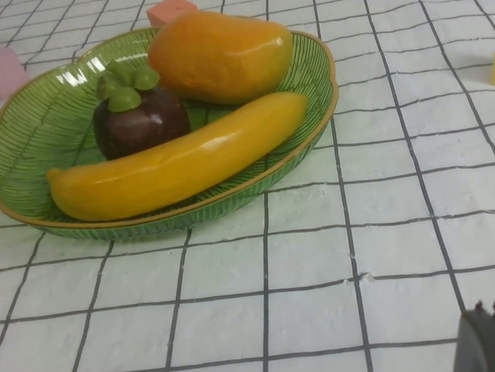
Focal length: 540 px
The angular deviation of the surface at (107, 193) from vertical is 31 degrees.
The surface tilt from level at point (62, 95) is 56 degrees.
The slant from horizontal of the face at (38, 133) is 41 degrees.
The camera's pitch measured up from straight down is 51 degrees.
